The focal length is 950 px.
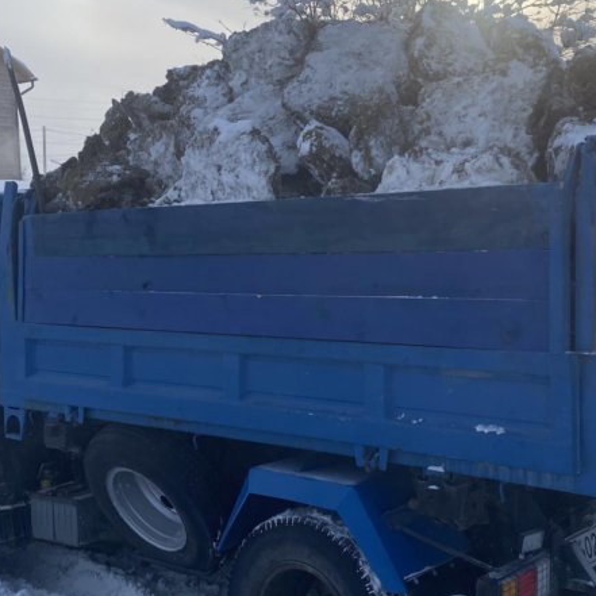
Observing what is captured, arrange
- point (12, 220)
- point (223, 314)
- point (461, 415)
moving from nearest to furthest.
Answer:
point (461, 415) → point (223, 314) → point (12, 220)

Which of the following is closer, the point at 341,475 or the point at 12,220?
the point at 341,475

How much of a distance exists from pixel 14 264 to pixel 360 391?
96.6 inches

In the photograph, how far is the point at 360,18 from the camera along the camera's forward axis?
7387 mm

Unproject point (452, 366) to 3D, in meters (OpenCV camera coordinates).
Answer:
(0.54, 0.24, 3.29)

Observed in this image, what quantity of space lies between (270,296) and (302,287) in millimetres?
173

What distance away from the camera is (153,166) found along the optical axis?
6.21 meters

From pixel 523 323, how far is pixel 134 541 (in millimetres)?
2781

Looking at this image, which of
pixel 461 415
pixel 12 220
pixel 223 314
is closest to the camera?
pixel 461 415

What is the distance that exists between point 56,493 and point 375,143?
105 inches

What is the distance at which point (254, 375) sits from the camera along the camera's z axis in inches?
155

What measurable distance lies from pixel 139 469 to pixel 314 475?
119cm

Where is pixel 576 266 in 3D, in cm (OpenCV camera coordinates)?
(90, -10, 303)

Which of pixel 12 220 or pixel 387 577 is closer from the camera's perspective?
pixel 387 577

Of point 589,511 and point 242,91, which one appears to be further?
point 242,91

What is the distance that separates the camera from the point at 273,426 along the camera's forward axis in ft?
12.6

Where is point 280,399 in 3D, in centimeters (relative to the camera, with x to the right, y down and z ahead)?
(-7, 41, 385)

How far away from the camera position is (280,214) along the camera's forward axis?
3824mm

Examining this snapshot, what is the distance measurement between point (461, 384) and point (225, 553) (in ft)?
5.40

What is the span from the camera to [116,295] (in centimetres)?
452

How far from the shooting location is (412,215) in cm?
340

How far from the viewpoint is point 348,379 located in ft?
11.8

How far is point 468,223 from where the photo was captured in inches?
128
